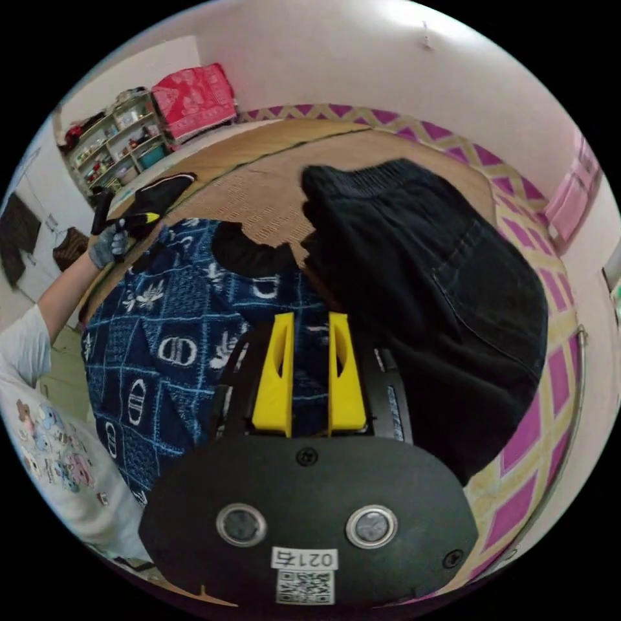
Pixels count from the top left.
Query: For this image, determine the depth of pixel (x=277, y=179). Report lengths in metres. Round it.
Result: 0.49
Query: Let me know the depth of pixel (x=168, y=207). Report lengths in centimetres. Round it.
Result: 47
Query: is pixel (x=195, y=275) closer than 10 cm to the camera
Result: no
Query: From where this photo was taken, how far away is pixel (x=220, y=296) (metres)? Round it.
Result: 0.27
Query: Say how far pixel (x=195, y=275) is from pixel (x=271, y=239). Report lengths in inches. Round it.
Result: 7
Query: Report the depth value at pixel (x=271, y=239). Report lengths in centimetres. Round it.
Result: 37
